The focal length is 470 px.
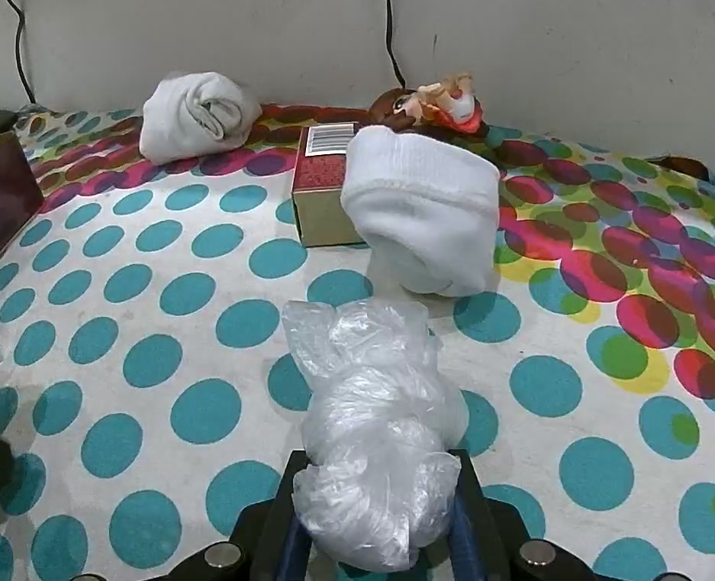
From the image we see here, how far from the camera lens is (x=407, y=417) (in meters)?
0.102

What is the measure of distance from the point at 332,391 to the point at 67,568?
101 millimetres

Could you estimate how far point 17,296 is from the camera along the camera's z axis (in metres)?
0.194

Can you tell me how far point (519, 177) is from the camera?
230 mm

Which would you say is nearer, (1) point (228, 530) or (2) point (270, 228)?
(1) point (228, 530)

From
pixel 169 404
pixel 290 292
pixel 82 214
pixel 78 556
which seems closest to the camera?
pixel 78 556

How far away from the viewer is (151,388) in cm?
15.0

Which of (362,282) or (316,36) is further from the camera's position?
(316,36)

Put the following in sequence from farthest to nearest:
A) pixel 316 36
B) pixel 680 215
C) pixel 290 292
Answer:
1. pixel 316 36
2. pixel 680 215
3. pixel 290 292

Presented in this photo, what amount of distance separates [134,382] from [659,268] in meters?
0.219

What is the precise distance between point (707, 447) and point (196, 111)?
27.6cm

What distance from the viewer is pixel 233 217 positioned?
0.717 feet

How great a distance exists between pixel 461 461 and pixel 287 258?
116 millimetres

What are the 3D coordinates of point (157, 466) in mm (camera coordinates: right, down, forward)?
(-63, 52, 128)

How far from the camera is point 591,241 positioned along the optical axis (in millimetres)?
191

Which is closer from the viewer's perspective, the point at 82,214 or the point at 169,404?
the point at 169,404

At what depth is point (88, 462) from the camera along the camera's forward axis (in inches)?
5.11

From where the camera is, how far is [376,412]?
4.03 inches

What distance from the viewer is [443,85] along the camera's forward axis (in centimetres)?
20.3

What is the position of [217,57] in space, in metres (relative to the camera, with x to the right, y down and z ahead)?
(-0.105, -0.176, 0.311)

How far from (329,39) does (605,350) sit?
251mm

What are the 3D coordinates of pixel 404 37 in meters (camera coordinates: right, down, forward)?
(0.027, -0.159, 0.262)
